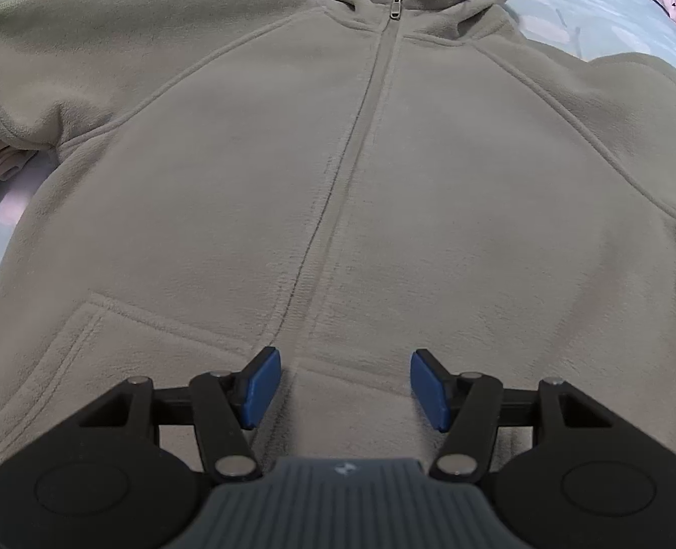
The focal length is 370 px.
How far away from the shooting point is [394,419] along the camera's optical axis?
0.161 m

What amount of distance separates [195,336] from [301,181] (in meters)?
0.110

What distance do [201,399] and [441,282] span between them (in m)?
0.138

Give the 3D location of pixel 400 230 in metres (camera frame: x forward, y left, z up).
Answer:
(0.201, -0.034, 0.024)

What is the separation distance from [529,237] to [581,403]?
0.141m

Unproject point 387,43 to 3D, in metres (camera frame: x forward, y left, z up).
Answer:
(0.272, -0.041, 0.194)

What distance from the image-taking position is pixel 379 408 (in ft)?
0.538

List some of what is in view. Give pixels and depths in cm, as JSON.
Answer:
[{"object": "beige fleece zip hoodie", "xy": [379, 170], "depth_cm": 22.3}]

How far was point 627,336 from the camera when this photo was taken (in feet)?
0.546

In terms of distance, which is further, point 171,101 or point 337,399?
point 171,101

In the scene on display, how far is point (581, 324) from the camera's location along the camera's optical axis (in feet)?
0.566

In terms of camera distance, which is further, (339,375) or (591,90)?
(591,90)

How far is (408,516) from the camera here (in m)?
0.045

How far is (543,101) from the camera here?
0.770 feet

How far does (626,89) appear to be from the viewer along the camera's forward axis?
0.221 meters

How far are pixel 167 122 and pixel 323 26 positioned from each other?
16.1 centimetres

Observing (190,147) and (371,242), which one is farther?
(190,147)

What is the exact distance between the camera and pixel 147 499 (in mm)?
45
